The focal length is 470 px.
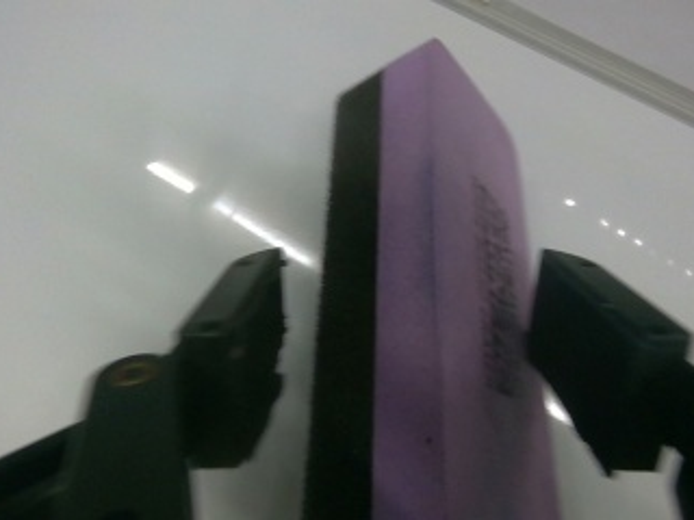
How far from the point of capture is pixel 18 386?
0.12 m

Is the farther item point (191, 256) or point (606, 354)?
point (191, 256)

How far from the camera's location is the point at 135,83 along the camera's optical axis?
16.0 cm

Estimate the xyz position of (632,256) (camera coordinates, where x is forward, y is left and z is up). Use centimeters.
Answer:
(15.3, -9.5, 0.1)

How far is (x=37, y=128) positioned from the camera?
149 millimetres

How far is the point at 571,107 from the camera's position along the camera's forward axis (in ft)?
0.58

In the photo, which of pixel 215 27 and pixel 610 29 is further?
pixel 610 29

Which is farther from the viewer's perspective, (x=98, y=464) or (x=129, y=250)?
(x=129, y=250)

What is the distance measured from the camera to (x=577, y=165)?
0.17 meters

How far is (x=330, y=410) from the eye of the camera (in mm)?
79

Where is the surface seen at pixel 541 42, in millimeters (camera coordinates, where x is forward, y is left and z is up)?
(189, -79, 89)

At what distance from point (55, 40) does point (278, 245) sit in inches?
4.34

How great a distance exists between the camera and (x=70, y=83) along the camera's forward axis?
6.19 inches

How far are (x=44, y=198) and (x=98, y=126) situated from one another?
0.094 ft

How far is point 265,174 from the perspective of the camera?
0.494ft

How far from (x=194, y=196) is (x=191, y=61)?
5.5cm

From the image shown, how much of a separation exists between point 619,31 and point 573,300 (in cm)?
20.0
